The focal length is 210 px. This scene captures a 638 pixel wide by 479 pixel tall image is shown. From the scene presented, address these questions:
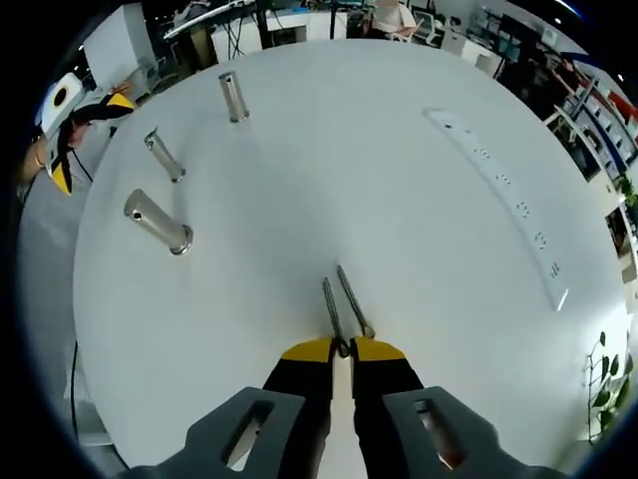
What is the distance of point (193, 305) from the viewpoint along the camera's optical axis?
132mm

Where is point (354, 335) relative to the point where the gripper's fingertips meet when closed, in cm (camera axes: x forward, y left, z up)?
(0.4, -1.1, 0.1)

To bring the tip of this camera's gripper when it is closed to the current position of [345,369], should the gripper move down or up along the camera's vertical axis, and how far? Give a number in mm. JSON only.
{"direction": "down", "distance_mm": 22}

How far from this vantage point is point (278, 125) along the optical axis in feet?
0.682

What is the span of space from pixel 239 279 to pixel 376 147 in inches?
6.93

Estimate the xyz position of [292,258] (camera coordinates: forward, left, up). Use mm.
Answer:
(149, 28, -11)

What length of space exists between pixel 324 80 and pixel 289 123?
135 mm

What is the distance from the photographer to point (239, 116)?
202 millimetres

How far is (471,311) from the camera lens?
13.6 cm

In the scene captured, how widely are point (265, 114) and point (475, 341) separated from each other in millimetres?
323

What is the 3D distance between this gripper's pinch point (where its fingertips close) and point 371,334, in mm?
22

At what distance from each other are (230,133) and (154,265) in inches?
6.68

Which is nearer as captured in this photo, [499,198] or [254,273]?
[254,273]

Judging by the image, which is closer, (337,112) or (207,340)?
(207,340)

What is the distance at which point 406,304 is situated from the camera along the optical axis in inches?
5.45

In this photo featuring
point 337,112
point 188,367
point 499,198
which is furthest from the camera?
point 337,112

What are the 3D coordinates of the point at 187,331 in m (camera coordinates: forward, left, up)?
(0.124, 0.111, -0.068)

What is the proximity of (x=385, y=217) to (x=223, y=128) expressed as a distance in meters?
0.221

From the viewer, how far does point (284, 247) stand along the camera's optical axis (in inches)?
5.99

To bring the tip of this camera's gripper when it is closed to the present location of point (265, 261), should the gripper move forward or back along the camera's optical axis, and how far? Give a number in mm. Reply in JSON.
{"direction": "forward", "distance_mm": 22}

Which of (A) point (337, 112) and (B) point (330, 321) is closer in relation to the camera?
(B) point (330, 321)

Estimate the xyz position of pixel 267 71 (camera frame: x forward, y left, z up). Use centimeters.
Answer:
(28.2, 12.0, 32.2)

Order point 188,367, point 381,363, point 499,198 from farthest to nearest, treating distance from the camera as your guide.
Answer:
1. point 499,198
2. point 188,367
3. point 381,363

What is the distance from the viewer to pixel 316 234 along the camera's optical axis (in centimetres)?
15.7

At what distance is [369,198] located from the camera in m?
0.171

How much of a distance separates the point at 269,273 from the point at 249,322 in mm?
38

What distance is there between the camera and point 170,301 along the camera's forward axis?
132mm
